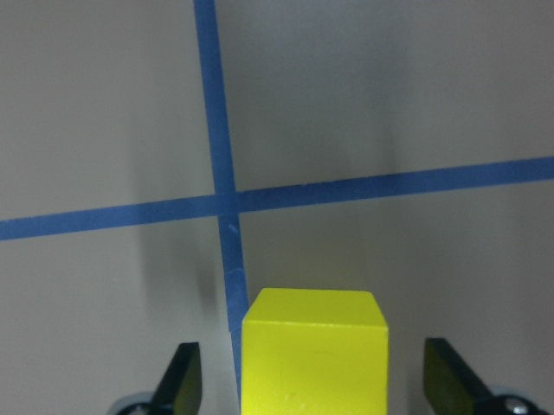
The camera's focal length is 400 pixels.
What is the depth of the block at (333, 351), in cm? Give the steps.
Real size ≈ 4.8 cm
Edges: (242, 351), (387, 351)
Apparent size = 387 - 242 = 145 px
Distance = focal length * real size / apparent size = 400 * 4.8 / 145 = 13.2 cm
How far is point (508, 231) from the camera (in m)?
0.175
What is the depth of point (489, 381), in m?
0.178
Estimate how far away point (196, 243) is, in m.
0.189
